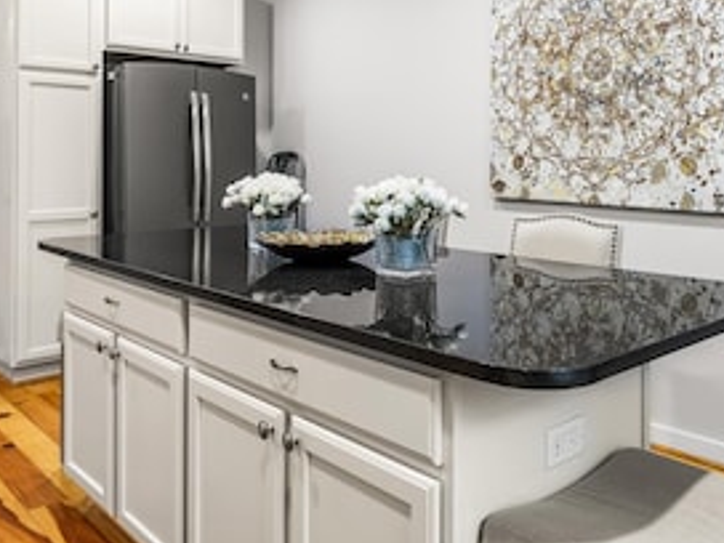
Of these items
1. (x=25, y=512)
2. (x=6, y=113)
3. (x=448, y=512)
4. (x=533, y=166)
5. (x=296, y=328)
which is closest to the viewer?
(x=448, y=512)

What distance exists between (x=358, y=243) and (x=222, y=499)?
2.30 ft

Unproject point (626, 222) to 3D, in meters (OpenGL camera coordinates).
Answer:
(1.07, 0.20, -2.90)

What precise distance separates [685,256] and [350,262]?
1.38 metres

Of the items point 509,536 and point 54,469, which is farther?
point 54,469

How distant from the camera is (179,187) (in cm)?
408

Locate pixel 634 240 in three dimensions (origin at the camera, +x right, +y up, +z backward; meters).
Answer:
(1.09, 0.13, -2.89)

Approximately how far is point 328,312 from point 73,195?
9.74 ft

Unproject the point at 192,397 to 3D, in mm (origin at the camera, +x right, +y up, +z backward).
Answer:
(-385, -281, -1848)

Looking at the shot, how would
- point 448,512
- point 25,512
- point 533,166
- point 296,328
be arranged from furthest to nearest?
1. point 533,166
2. point 25,512
3. point 296,328
4. point 448,512

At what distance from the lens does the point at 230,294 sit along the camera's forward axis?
1602mm

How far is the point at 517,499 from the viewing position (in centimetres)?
134

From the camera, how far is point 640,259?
2873 mm

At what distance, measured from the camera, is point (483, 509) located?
128 cm

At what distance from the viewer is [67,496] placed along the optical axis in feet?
8.86

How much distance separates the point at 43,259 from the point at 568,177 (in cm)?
263

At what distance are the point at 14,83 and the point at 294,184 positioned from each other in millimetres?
2283

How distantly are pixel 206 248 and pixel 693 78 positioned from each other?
1818 mm

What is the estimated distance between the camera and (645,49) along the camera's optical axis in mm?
2693

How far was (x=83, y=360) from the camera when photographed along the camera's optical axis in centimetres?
241

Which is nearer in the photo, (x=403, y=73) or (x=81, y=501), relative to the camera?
(x=81, y=501)

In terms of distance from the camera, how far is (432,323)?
1336 millimetres

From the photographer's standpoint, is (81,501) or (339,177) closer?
(81,501)
